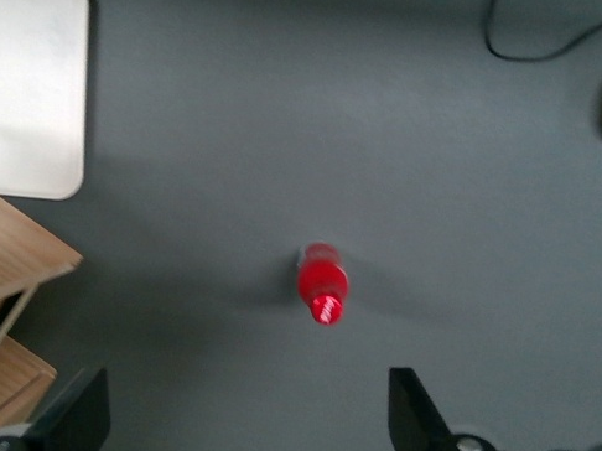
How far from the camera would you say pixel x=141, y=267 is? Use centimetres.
Around 60.4 centimetres.
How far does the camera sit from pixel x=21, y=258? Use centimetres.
Somewhere near 35.8 centimetres.
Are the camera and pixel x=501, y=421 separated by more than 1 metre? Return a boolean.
false
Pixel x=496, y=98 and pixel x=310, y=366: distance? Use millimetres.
Estimated: 410 millimetres.
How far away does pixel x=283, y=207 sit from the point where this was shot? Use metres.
Pixel x=283, y=207 sits about 0.600 metres away.
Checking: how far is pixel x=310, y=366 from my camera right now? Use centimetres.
About 63.1 centimetres from the camera.
